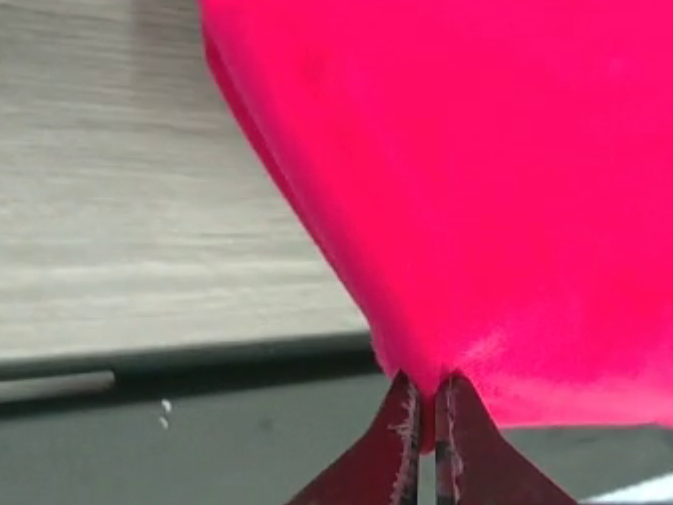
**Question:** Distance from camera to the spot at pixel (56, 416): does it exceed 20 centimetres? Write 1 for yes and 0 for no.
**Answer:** 1

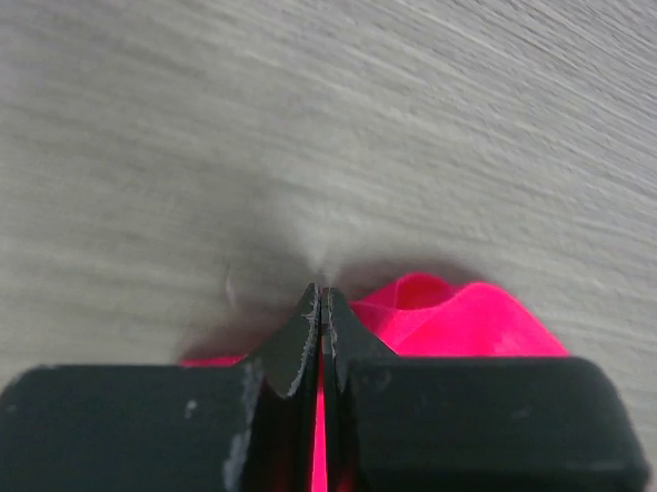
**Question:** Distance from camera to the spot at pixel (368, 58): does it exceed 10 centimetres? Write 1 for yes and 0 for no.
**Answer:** 1

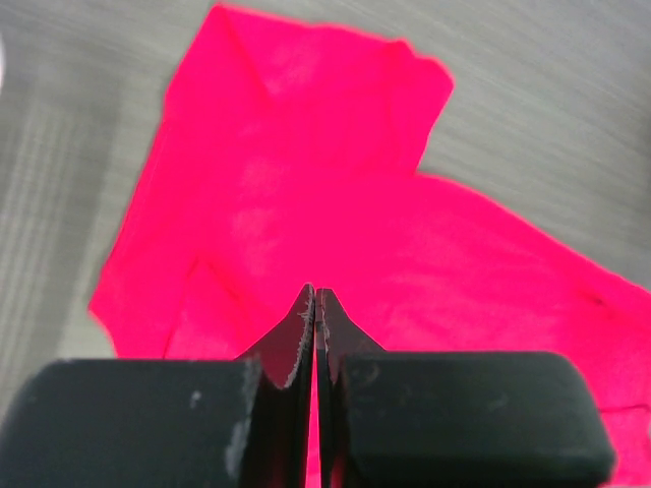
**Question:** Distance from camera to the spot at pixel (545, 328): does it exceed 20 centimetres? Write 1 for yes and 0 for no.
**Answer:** 1

